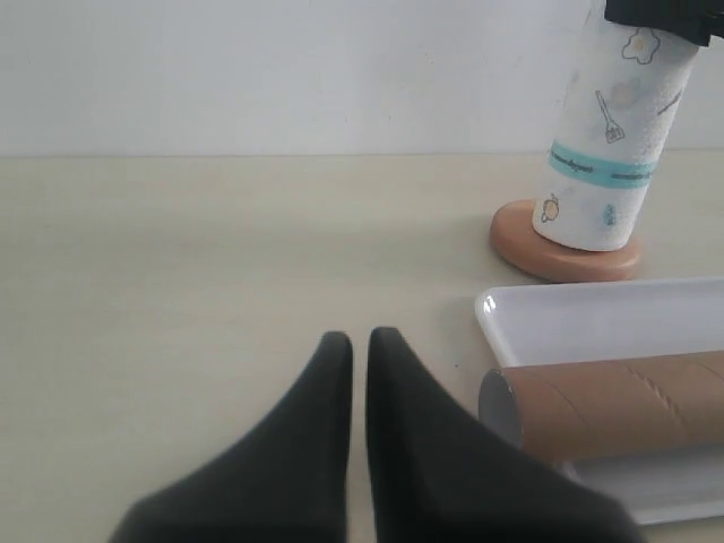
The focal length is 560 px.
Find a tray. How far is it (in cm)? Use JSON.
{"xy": [567, 312], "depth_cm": 43.7}
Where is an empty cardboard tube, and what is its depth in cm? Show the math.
Location: (611, 402)
Edge pixels: (613, 361), (620, 455)
Apparent size = √((620 − 613)² + (455 − 361)²) = 94 px
True size ≈ 4.9 cm
Depth = focal length × true size / apparent size = 560 × 4.9 / 94 = 29.2 cm
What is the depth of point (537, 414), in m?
0.28
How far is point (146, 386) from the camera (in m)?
0.35
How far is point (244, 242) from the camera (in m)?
0.51
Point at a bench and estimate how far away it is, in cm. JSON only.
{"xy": [171, 249], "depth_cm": 49.1}
